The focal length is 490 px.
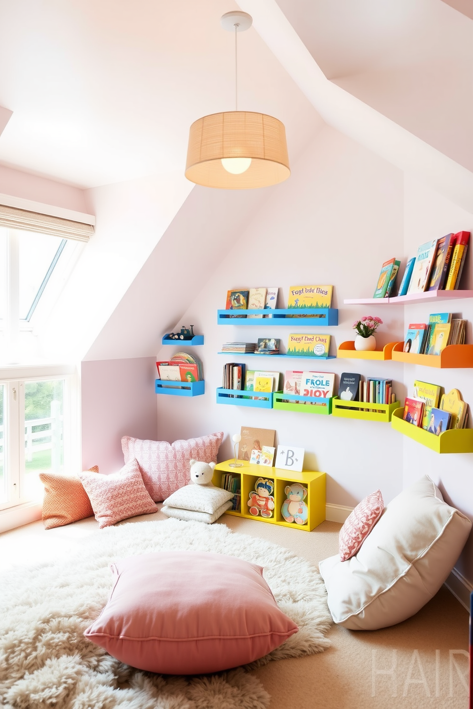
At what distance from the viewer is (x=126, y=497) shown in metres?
3.39

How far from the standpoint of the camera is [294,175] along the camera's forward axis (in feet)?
11.3

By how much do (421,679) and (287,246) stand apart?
104 inches

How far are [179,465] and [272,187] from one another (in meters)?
2.16

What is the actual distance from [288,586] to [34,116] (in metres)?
2.66

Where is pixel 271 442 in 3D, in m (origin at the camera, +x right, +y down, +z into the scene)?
(0.26, 0.66, 3.65)

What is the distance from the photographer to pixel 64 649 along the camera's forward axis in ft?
5.63

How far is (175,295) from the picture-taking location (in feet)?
12.6

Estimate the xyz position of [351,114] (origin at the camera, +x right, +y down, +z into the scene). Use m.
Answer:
(0.52, -1.08, 2.21)

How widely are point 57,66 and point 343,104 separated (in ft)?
3.99

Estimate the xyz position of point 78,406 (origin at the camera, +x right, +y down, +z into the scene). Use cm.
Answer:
(-117, 39, 364)

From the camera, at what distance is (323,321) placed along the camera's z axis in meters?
3.25

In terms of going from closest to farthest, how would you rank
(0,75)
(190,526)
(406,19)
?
(406,19) < (0,75) < (190,526)

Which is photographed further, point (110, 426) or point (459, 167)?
point (110, 426)

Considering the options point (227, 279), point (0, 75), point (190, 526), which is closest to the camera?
point (0, 75)

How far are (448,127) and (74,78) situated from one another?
61.7 inches

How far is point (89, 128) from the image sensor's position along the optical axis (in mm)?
2627

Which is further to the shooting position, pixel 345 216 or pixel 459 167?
pixel 345 216

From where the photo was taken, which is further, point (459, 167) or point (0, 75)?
point (0, 75)

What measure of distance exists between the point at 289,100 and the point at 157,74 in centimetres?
82

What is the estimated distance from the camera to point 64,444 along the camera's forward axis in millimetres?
3660

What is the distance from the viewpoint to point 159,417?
14.2ft

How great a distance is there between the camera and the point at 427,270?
94.0 inches
